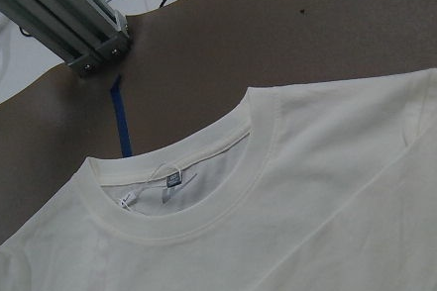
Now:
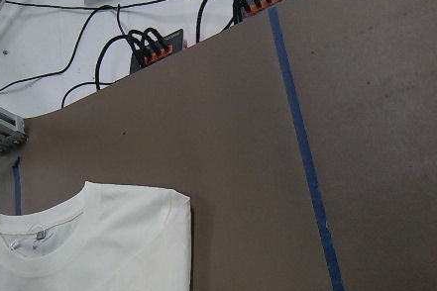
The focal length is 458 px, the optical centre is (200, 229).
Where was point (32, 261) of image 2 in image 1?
[163, 220]
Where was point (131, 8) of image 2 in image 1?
out of view
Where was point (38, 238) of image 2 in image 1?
[170, 184]
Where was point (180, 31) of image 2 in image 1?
out of view
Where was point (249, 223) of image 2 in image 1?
out of view
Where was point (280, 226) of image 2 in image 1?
out of view
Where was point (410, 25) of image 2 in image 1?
out of view
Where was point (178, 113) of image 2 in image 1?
out of view
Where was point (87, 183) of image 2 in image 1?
[252, 90]
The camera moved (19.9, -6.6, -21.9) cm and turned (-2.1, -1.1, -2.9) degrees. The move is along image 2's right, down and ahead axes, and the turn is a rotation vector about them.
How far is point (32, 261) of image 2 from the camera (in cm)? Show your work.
Same point in image 1: (163, 220)
Lens distortion: small
Without the rotation = (163, 220) rotated by (2.1, 1.1, 2.9) degrees = (173, 202)
Shift in x = 173 - 32 = 141 px
Pixels from centre = 173 - 200 = -27 px
Depth = (focal length * move right - pixels from centre * move ahead) / shift = (458 * 19.9 - (-27) * (-21.9)) / 141 = (9114.2 - 591.3) / 141 = 8522.9 / 141 = 60.4 cm
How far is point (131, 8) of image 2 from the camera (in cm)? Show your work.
Same point in image 1: out of view, so can't triangulate
Estimated depth: about 77.0 cm
